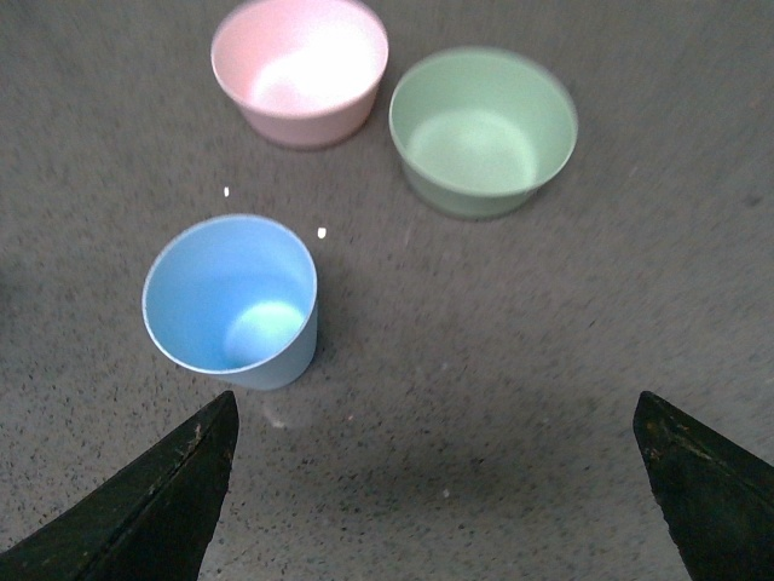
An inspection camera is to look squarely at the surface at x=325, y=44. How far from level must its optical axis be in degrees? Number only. 39
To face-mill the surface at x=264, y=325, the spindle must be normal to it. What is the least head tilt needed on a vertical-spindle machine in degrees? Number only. 9
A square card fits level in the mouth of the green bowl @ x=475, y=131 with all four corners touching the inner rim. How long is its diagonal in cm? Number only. 12
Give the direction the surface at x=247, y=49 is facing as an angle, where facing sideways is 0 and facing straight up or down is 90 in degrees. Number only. 26
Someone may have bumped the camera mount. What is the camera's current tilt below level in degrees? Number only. 65
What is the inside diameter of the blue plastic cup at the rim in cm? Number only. 7
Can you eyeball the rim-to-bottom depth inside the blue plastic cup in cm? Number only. 8
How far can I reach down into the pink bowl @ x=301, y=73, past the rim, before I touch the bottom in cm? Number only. 4
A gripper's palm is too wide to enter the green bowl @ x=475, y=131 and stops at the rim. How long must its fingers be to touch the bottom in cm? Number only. 4
